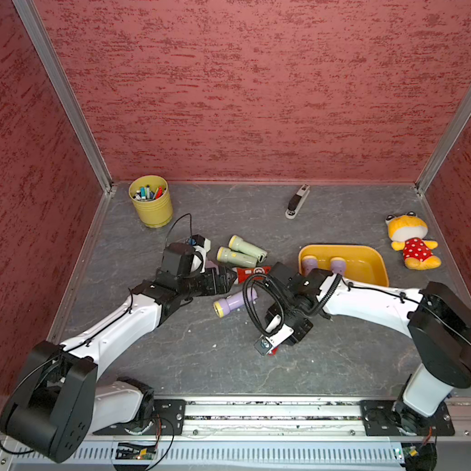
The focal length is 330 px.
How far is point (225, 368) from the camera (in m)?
0.830
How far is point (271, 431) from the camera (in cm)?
74.1
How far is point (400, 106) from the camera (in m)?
1.021
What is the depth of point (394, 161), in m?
1.189
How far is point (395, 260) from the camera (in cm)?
102.3
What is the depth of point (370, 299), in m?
0.541
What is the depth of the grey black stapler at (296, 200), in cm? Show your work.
Real size: about 14.3 cm
Edge pixels: (288, 218), (305, 183)
Size in the image = sqrt((305 - 288)^2 + (218 - 183)^2) = 39 px
Depth = focal length * real size / size in the image = 330 * 14.3 / 39 = 121.0 cm
